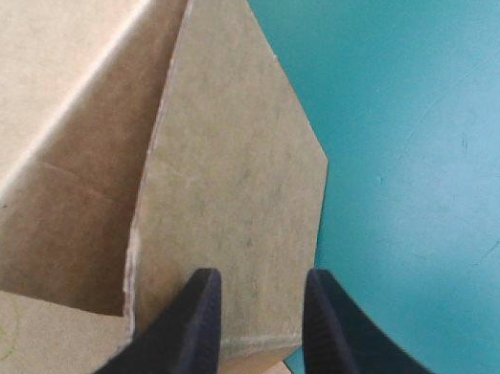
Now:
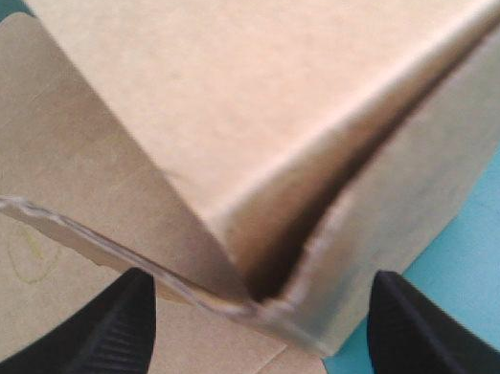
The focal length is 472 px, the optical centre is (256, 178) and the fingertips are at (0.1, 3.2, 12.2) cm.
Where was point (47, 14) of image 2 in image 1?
out of view
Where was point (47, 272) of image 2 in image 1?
[14, 343]
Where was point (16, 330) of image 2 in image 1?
out of view
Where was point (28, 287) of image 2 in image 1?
[2, 363]
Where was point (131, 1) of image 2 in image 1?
out of view
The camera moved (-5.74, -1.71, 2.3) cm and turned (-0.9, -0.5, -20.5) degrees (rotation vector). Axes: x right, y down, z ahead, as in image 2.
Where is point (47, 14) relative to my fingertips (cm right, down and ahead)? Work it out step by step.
Same point in image 1: out of view, so can't triangulate
Depth ≈ 10.4 cm
Right of the camera = (x − centre x) × depth / focal length = (47 − 256) × 10.4 / 472 = -4.6 cm
Down from the camera = (y − centre y) × depth / focal length = (14 − 178) × 10.4 / 472 = -3.6 cm
Offset = (right, down, depth) − fingertips = (-4.6, -3.6, 10.4) − (0.1, 3.2, 12.2) = (-4.7, -6.8, -1.8) cm
Is that point where the fingertips would close? no
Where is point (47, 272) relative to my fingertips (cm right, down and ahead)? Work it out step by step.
Same point in image 1: (14, 343)
Lens distortion: small
Corrected for the turn = (14, 343) rotated by (0.9, 0.5, 20.5) degrees = (-21, 241)
Shift in x = -21 − 47 = -68 px
Pixels from centre = -21 − 256 = -277 px
Depth = (focal length × move right − pixels from centre × move ahead) / shift = (472 × (-5.74) − (-277) × 2.3) / (-68) = (-2709.28 − (-637.1)) / (-68) = -2072.18 / (-68) = 30.5 cm
Right of the camera ≈ -13.3 cm
Down from the camera ≈ 6.0 cm
Offset = (right, down, depth) − fingertips = (-13.3, 6.0, 30.5) − (0.1, 3.2, 12.2) = (-13.4, 2.8, 18.3) cm
Is that point where the fingertips would close? no
